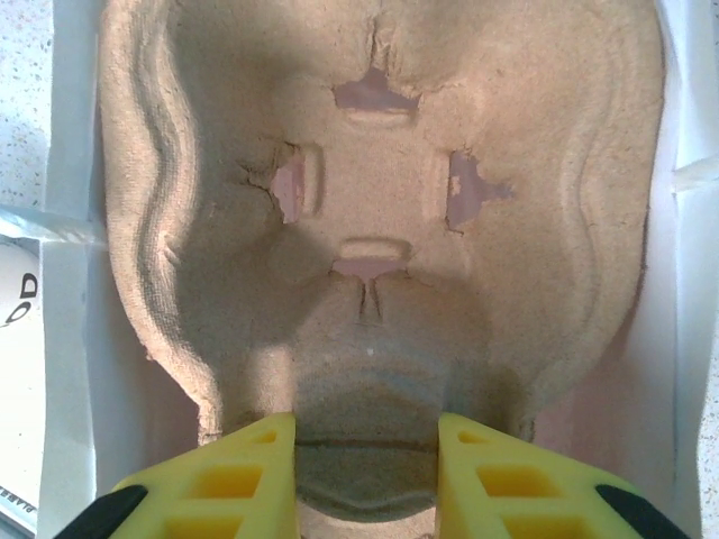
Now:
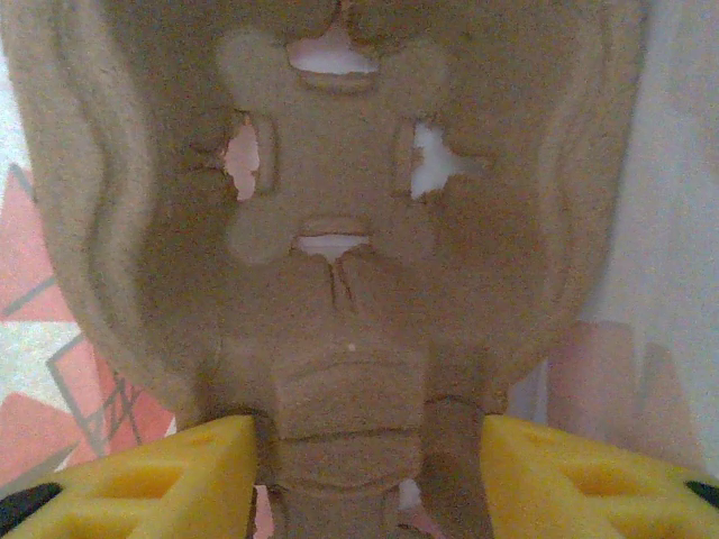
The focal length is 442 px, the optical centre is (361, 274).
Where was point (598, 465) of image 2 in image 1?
on the gripper
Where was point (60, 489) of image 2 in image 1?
on the gripper
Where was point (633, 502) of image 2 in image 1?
on the gripper
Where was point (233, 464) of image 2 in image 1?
on the gripper
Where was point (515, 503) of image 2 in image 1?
on the gripper
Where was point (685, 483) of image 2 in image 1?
on the gripper
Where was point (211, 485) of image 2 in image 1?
on the gripper
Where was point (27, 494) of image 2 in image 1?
on the gripper
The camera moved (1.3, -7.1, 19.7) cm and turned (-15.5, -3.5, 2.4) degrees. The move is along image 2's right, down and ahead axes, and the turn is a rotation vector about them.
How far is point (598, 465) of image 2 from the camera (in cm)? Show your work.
In image 1: it moves with the camera, so can't triangulate
Estimated depth ≈ 7.0 cm
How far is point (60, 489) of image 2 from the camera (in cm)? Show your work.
In image 1: it moves with the camera, so can't triangulate
Estimated depth ≈ 6.3 cm
